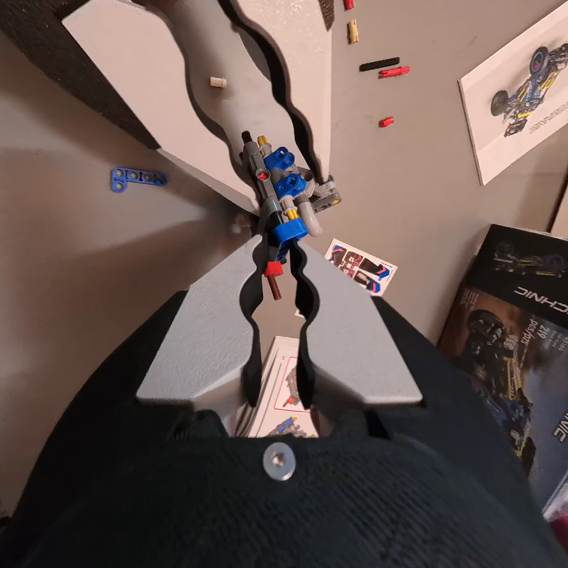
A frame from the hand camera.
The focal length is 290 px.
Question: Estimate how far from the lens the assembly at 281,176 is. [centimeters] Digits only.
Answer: 13.8

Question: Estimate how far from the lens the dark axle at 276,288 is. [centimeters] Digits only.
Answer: 16.3

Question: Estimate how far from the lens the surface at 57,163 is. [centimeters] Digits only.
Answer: 16.0

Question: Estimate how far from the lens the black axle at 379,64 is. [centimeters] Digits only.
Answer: 19.3

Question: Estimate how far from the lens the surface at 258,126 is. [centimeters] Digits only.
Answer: 18.9

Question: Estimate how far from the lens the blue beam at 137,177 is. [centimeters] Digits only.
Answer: 17.3

